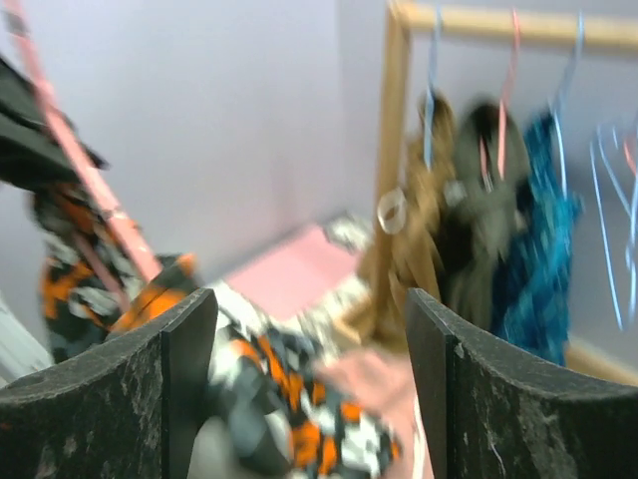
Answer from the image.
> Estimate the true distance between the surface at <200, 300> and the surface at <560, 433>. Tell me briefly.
Somewhere around 102mm.
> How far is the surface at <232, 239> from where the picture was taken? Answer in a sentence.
That's 1047mm.
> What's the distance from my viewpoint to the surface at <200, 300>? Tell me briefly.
Looks like 130mm.
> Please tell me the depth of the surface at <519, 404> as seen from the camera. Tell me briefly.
60mm.
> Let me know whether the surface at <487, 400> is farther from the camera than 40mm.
Yes
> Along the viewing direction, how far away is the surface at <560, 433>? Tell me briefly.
Estimated at 50mm.
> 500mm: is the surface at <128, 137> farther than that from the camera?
Yes
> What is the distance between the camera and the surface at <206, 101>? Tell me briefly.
Close to 865mm.
